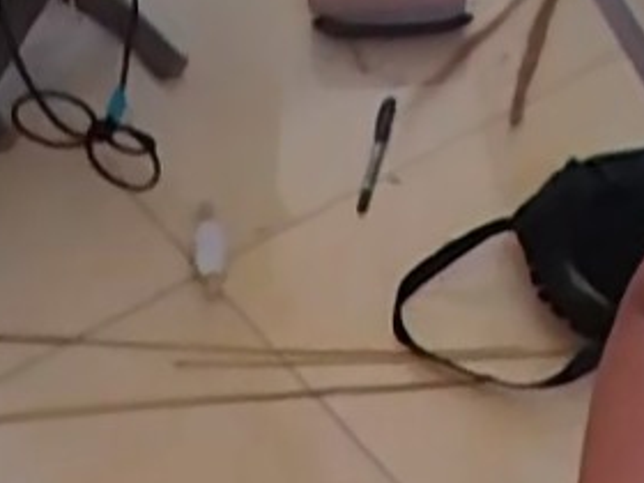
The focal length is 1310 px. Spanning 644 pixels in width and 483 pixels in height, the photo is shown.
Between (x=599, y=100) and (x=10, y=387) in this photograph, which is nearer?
(x=10, y=387)

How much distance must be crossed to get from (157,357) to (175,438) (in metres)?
0.071

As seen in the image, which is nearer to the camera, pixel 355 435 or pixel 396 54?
pixel 355 435

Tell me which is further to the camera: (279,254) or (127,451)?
(279,254)

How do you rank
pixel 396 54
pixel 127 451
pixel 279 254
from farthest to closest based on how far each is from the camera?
pixel 396 54
pixel 279 254
pixel 127 451

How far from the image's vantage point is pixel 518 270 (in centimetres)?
101.9

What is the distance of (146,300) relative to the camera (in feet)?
3.393

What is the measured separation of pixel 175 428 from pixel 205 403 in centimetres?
3.0

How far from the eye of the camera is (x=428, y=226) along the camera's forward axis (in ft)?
3.930

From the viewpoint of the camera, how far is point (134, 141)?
105.4 cm

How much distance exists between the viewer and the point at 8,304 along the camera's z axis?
3.347ft

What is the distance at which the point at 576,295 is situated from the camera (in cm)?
101.4

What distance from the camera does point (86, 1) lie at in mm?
1160

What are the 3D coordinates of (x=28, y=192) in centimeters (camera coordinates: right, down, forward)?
(-23.6, -4.0, 106.6)

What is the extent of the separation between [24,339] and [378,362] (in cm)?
27.0

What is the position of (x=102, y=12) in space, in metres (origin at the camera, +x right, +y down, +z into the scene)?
(-0.201, -0.209, 1.200)

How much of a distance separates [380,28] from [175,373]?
44.9 centimetres

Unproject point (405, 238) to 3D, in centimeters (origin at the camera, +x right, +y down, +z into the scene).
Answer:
(7.5, -0.3, 117.3)

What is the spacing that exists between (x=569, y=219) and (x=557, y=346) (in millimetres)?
121

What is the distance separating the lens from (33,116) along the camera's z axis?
102.4cm

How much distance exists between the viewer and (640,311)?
42.0 cm

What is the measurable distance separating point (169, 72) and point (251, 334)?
1.391 feet

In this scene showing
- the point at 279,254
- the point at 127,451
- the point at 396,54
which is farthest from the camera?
the point at 396,54
